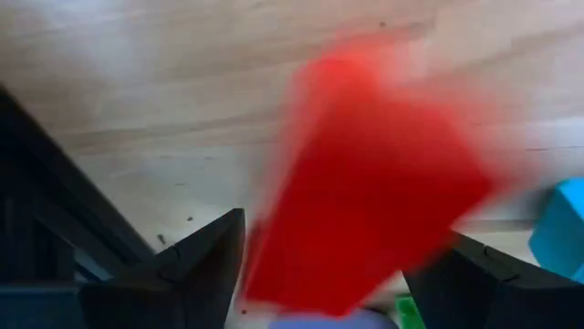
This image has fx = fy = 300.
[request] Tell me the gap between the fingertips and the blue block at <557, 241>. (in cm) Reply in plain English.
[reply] Distance from the fingertips to the blue block at <557, 241>: 7.3 cm.
